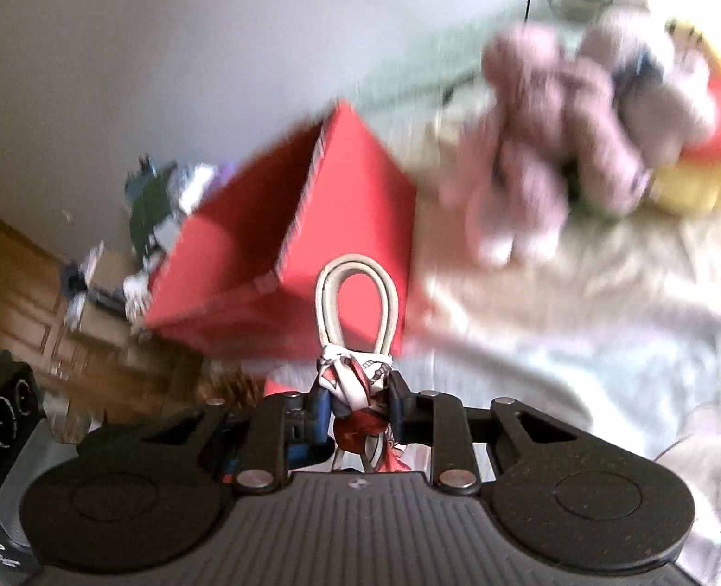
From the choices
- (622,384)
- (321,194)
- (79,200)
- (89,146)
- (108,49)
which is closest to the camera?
(622,384)

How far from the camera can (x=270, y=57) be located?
0.617 m

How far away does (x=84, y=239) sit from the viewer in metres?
1.499

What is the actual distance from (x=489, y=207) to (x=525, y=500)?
21.2cm

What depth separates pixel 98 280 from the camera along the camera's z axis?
1034 millimetres

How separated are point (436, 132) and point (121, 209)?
1383mm

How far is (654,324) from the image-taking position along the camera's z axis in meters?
0.161

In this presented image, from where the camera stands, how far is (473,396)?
245mm

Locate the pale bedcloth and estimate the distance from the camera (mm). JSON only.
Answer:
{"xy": [592, 355], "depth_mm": 184}

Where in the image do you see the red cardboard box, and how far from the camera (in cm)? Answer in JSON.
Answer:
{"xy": [351, 192], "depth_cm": 28.0}

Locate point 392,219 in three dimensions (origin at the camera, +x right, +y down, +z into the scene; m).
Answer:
(0.030, -0.069, 0.320)

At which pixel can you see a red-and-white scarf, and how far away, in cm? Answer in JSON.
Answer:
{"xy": [355, 387], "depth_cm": 11.2}

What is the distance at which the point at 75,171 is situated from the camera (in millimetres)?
1014

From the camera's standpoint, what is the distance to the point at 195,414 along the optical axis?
0.253 ft

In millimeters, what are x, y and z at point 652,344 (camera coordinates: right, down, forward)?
(185, 32, 160)

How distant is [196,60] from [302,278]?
757 millimetres

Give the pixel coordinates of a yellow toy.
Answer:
(685, 192)

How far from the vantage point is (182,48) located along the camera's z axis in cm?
58.8

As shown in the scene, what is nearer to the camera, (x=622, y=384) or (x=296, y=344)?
(x=622, y=384)

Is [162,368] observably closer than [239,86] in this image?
No

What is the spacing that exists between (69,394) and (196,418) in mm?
2660
